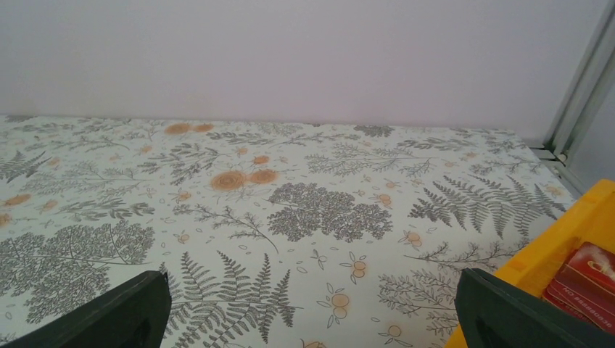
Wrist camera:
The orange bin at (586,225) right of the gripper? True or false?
true
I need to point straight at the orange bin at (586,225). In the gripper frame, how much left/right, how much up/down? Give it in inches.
The in-plane displacement from the gripper axis to the orange bin at (586,225) amounts to 6.9 inches right and 1.7 inches down.
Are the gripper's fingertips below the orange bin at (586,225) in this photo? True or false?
True.
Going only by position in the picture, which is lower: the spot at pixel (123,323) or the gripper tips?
In the picture, the spot at pixel (123,323) appears lower than the gripper tips.
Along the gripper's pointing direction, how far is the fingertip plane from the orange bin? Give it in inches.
Ignoring sideways offset, the orange bin is ahead of the fingertips along the approach axis by 4.0 inches.
